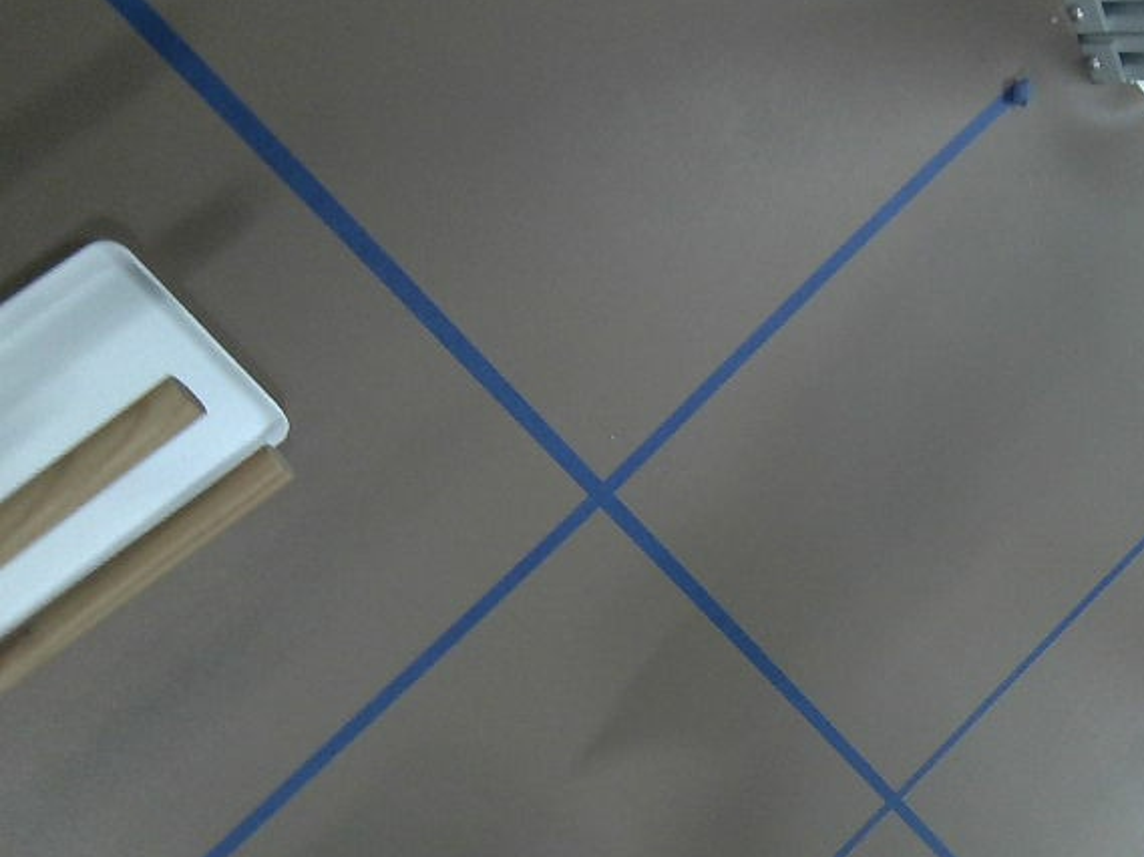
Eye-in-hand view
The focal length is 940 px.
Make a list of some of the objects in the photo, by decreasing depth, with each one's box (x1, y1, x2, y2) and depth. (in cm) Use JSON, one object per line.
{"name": "white tray", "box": [0, 241, 288, 636], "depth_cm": 36.2}
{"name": "wooden block", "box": [0, 447, 292, 694], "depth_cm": 30.1}
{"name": "wooden block", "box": [0, 378, 205, 565], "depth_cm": 25.8}

